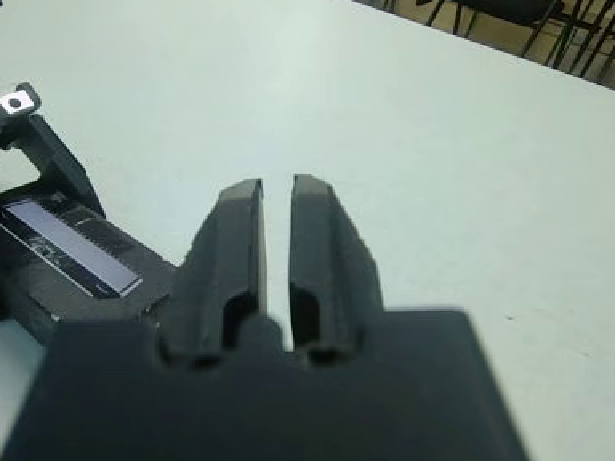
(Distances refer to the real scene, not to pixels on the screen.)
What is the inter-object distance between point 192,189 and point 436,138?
0.187m

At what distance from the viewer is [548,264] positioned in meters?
0.268

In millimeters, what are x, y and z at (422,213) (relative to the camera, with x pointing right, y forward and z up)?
(67, 284, 10)

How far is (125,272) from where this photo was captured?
0.190 m

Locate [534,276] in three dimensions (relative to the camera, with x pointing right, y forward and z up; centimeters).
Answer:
(11.9, 26.0, -2.4)

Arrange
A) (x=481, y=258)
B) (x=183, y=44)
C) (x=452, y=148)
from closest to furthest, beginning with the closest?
(x=481, y=258) < (x=452, y=148) < (x=183, y=44)

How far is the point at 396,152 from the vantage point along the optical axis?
0.329 metres

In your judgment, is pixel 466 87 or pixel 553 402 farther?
pixel 466 87

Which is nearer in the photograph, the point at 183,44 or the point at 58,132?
the point at 58,132

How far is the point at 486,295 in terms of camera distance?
24.5 centimetres

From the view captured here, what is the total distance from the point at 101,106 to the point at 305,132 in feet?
0.469

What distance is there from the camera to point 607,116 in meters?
0.427

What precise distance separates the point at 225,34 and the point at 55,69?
0.165 metres

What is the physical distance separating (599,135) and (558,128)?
0.108 feet

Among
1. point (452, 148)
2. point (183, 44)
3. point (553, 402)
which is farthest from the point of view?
point (183, 44)

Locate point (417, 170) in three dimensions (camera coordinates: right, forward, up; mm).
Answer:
(72, 317, 40)

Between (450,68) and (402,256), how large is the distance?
0.286 meters

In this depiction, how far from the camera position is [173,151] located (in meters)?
0.293

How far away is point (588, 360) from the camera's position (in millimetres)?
225

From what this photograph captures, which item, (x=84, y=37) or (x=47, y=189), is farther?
(x=84, y=37)

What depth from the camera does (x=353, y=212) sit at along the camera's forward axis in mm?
275

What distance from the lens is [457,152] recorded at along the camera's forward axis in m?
0.341

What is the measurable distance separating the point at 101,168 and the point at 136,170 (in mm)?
20
